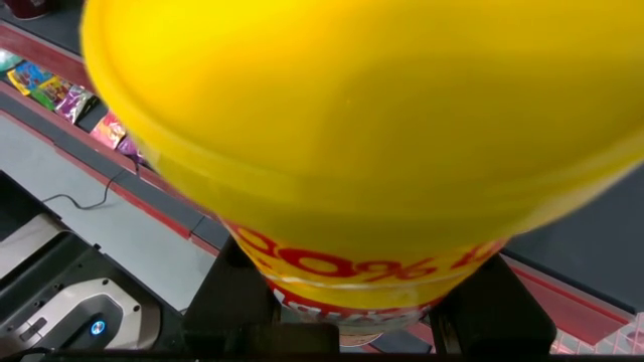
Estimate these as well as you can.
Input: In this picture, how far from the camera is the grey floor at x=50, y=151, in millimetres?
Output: 1581
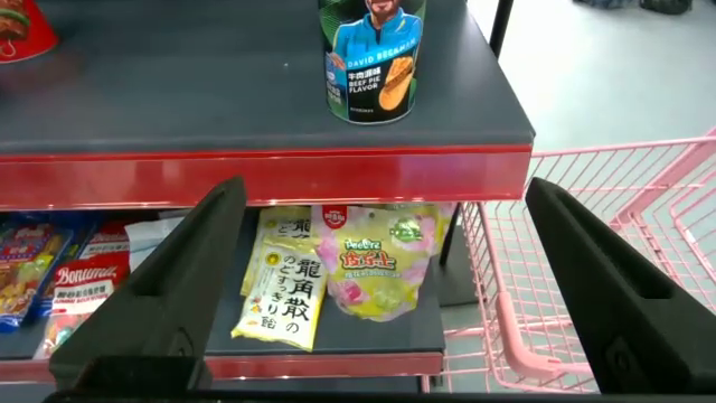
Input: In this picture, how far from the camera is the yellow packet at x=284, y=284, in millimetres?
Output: 626
